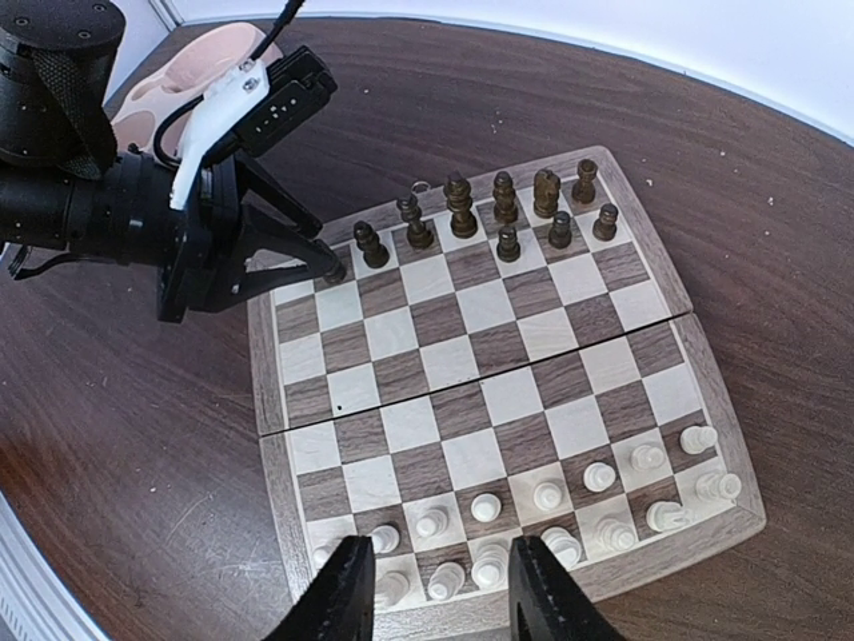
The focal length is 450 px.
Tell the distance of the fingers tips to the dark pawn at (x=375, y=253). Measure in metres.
0.222 metres
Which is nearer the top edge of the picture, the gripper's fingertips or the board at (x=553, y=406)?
the board at (x=553, y=406)
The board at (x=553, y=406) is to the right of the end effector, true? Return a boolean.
true
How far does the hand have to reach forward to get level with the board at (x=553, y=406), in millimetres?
145 millimetres
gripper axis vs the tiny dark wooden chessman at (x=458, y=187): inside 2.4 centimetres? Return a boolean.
false
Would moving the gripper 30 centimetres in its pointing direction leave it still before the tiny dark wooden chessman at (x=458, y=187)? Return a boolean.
false
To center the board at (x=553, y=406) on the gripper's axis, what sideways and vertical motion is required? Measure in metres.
0.066 metres right, then 0.059 metres down
